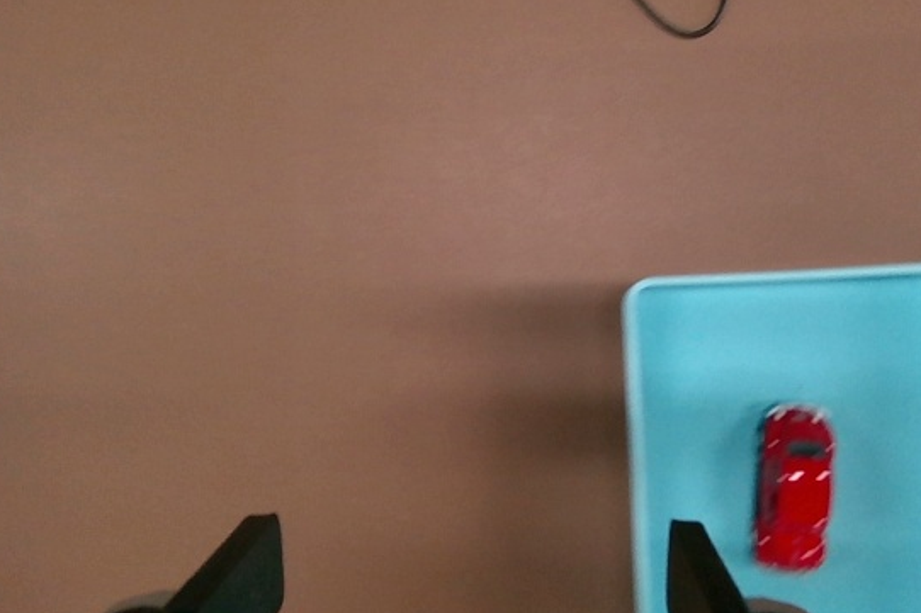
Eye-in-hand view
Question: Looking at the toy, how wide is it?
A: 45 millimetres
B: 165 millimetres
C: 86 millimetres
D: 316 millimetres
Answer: A

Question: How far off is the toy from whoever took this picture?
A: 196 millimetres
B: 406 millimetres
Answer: B

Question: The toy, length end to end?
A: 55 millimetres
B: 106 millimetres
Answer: B

